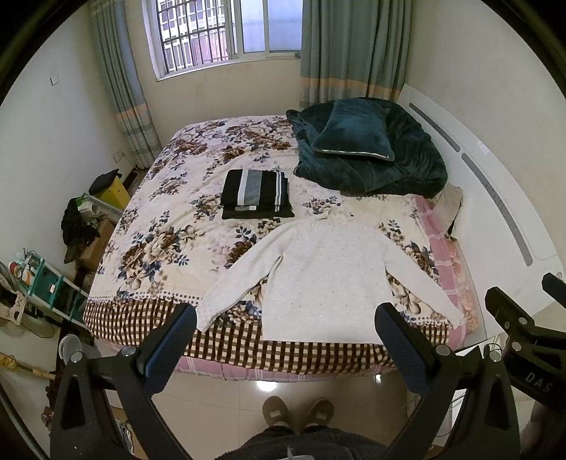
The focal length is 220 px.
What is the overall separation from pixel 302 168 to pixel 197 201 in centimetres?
57.6

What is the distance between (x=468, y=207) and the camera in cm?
78.3

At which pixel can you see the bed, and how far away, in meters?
[170,226], 0.926 meters

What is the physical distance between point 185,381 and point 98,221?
139.1 centimetres

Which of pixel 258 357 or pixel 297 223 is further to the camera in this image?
pixel 297 223

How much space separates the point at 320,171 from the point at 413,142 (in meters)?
0.556

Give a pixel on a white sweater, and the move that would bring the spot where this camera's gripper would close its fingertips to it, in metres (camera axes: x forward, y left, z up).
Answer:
(325, 280), offset (0.623, -0.148, -0.118)

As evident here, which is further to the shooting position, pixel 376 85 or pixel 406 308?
pixel 376 85

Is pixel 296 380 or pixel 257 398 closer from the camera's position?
pixel 296 380

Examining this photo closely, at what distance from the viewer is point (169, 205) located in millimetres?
1014

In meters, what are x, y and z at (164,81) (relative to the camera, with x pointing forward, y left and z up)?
(1.401, 1.119, 1.453)

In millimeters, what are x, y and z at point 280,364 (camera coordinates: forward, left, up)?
(587, 11, -391)

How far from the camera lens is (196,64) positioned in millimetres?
1482

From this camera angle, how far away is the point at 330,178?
3.413ft

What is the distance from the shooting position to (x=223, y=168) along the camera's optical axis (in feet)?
3.873

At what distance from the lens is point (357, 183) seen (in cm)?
96.4

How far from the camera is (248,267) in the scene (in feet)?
2.563

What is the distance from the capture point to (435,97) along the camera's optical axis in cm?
94.7

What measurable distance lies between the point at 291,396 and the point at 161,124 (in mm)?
2539
